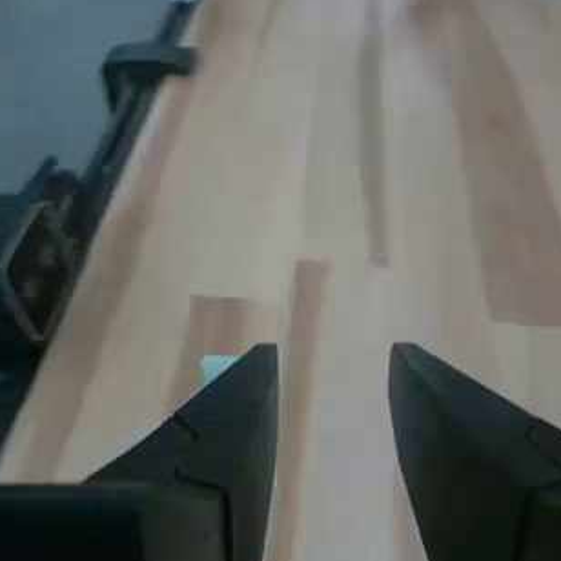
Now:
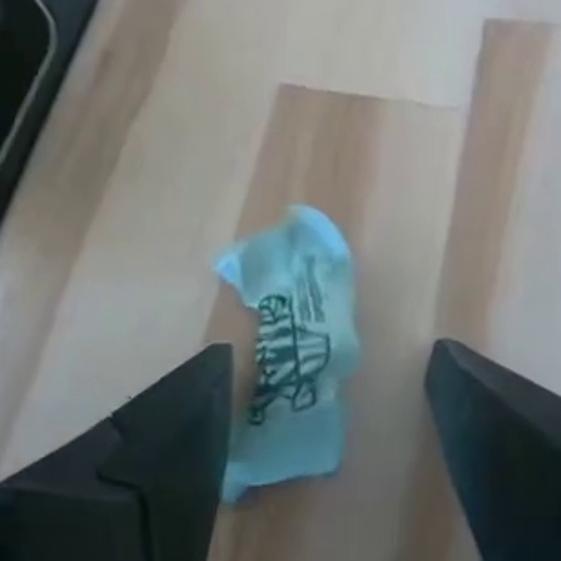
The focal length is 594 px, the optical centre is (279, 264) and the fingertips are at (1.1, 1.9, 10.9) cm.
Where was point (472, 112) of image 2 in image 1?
[293, 307]
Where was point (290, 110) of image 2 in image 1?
[199, 308]
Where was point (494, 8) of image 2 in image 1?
[300, 254]
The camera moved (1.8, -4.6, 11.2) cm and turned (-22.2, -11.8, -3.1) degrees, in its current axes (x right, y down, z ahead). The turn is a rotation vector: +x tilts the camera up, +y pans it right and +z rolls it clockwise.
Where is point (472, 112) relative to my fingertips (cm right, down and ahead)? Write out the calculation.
In image 1: (293, 307)
Lens distortion: small
Without the rotation = (293, 307) rotated by (22.2, 11.8, 3.1) degrees = (427, 72)
Disparity in x = 427 − 472 = -45 px
Pixels from centre = 427 − 279 = 148 px
Depth = (focal length × move right − pixels from centre × move ahead) ÷ disparity = (594 × 1.8 − 148 × 11.2) ÷ (-45) = (1069.2 − 1657.6) ÷ (-45) = -588.4 ÷ (-45) = 13.1 cm
Right of the camera = (x − centre x) × depth ÷ focal length = (472 − 279) × 13.1 ÷ 594 = 4.3 cm
Down from the camera = (y − centre y) × depth ÷ focal length = (112 − 264) × 13.1 ÷ 594 = -3.4 cm
From the fingertips = (right, down, depth) − fingertips = (4.3, -3.4, 13.1) − (1.1, 1.9, 10.9) = (3.2, -5.3, 2.2) cm
Between the fingers? no
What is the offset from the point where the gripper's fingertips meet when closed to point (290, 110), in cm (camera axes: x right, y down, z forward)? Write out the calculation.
In image 1: (199, 308)
Lens distortion: small
Without the rotation = (199, 308) rotated by (22.2, 11.8, 3.1) degrees = (327, 70)
Disparity in y = 70 − 110 = -40 px
Pixels from centre = 70 − 264 = -194 px
Depth = (focal length × move down − pixels from centre × move ahead) ÷ disparity = (594 × (-4.6) − (-194) × 11.2) ÷ (-40) = (-2732.4 − (-2172.8)) ÷ (-40) = -559.6 ÷ (-40) = 14.0 cm
Right of the camera = (x − centre x) × depth ÷ focal length = (290 − 279) × 14.0 ÷ 594 = 0.3 cm
Down from the camera = (y − centre y) × depth ÷ focal length = (110 − 264) × 14.0 ÷ 594 = -3.6 cm
From the fingertips = (right, down, depth) − fingertips = (0.3, -3.6, 14.0) − (1.1, 1.9, 10.9) = (-0.8, -5.5, 3.1) cm
Between the fingers? no
